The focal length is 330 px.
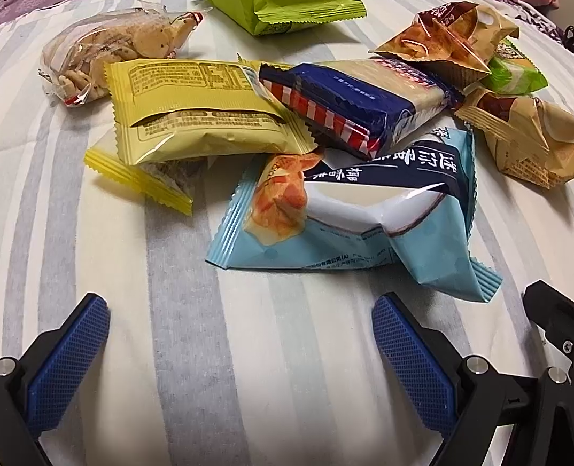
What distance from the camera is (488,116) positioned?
153 millimetres

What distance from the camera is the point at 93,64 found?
0.139 metres

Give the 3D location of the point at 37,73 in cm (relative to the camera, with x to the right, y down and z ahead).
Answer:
(-19.2, -12.3, 17.9)

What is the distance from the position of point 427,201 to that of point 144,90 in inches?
4.10

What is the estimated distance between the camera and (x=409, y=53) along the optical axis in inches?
7.03

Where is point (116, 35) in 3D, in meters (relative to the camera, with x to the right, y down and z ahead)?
(-0.093, -0.111, 0.142)

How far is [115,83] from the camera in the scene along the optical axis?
0.102 metres

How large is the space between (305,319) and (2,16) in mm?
802

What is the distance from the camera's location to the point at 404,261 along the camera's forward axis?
0.100 m

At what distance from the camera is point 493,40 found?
168 millimetres

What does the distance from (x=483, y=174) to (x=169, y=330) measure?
17.0 cm

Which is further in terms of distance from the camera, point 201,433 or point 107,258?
point 107,258

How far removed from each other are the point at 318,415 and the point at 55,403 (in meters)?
0.080

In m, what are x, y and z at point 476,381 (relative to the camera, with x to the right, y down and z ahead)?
(0.049, 0.038, 0.067)

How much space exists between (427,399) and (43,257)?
149mm

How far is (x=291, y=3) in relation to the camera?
0.169 metres

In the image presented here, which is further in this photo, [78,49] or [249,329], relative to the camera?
[78,49]

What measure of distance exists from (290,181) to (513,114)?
134mm

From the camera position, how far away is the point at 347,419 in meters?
0.096

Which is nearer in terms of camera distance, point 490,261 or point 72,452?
point 72,452

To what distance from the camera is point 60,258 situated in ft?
0.368
